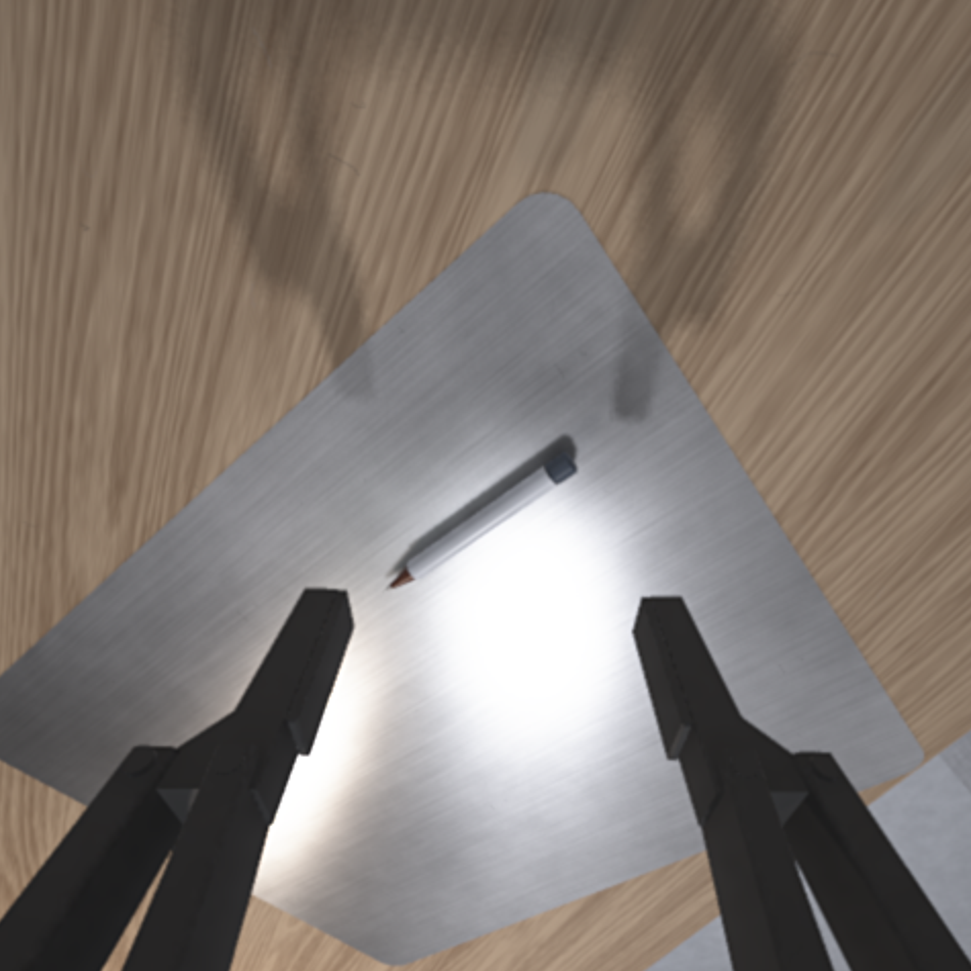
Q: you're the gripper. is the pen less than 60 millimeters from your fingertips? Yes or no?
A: Yes.
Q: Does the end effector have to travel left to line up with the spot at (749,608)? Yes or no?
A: No.
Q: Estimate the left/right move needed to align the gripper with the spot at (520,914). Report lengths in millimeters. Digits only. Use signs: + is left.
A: -9
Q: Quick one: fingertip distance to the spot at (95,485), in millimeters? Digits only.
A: 155
